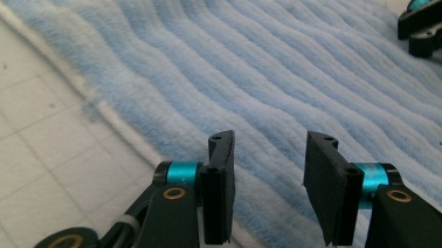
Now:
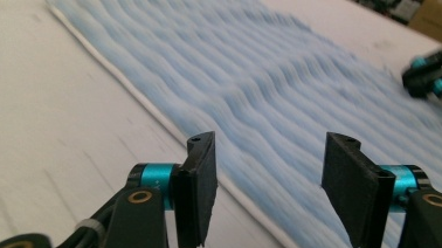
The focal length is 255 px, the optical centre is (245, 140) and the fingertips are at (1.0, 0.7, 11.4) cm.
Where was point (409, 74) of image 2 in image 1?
[406, 18]
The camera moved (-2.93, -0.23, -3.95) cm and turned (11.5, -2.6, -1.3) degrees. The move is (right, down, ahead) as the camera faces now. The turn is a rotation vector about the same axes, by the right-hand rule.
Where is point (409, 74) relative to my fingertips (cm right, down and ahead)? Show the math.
Match in image 1: (406, 18)
Lens distortion: small
Corrected for the turn = (406, 18) rotated by (-11.5, 2.6, 1.3) degrees = (413, 77)
Shift in x = 413 - 409 = 4 px, too small to triangulate
Depth ≈ 27.5 cm
Right of the camera ≈ 17.9 cm
Down from the camera ≈ -7.2 cm
Offset = (right, down, depth) - fingertips = (17.9, -7.2, 27.5) - (1.0, 0.7, 11.4) = (16.9, -7.9, 16.1) cm
Between the fingers? no
